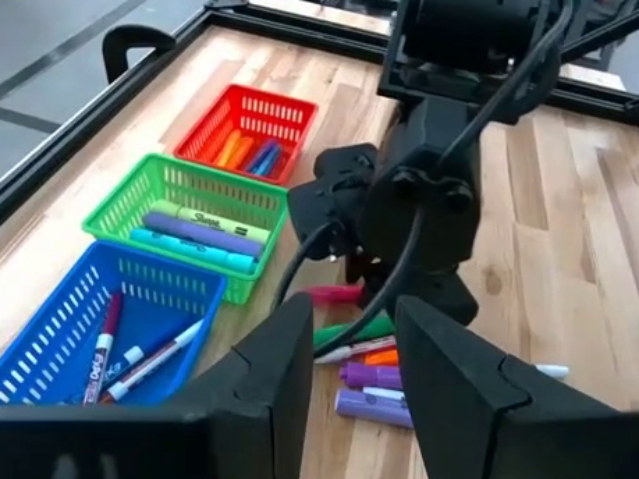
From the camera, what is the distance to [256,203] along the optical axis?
17.15 inches

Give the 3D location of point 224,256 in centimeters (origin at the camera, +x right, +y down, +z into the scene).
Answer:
(-8.6, 1.6, 40.9)

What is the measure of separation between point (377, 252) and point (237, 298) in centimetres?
17.4

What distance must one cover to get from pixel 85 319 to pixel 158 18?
2647 millimetres

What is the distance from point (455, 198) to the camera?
0.212 meters

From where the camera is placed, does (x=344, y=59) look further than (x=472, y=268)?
Yes

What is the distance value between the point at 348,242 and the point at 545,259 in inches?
11.32

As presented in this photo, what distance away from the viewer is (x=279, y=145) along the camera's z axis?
538 millimetres

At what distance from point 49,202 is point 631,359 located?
1.898 feet

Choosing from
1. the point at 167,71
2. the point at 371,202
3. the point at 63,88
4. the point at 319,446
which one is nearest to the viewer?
the point at 371,202

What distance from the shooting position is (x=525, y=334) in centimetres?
41.5

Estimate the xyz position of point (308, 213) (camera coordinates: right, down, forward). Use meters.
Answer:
(-0.008, -0.017, 0.305)

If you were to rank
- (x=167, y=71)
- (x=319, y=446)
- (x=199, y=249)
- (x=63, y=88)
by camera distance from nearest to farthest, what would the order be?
(x=319, y=446), (x=199, y=249), (x=167, y=71), (x=63, y=88)

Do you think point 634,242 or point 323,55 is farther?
point 323,55

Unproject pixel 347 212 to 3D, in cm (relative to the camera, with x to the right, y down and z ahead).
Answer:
(1.8, -1.8, 29.4)

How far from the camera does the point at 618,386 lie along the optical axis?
15.37 inches

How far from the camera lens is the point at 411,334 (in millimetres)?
92

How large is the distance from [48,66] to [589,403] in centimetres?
255.9

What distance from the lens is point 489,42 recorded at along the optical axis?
0.762 ft

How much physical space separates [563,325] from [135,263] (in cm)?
39.0

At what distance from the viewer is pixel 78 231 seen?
17.02 inches

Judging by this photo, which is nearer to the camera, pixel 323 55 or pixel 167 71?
pixel 167 71

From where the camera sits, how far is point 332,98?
0.651 meters
